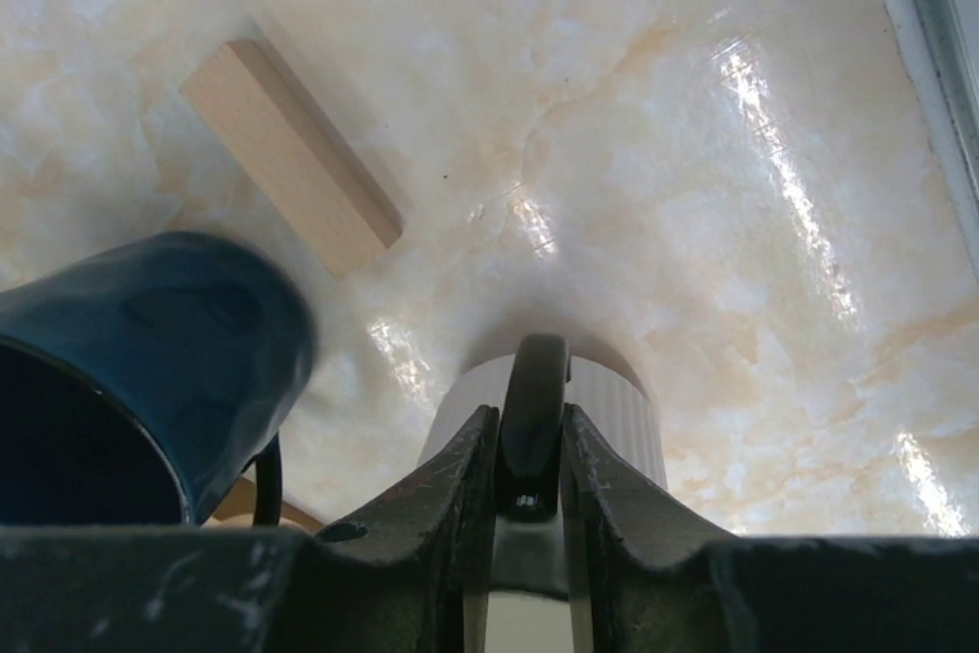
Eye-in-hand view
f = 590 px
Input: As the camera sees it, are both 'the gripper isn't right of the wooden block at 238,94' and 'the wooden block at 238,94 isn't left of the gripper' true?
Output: no
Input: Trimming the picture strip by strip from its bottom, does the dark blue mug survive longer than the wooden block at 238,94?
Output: no
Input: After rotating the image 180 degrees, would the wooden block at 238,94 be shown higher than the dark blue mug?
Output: no
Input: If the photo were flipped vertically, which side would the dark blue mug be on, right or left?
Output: left
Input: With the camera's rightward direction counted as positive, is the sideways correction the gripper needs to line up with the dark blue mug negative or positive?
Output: negative
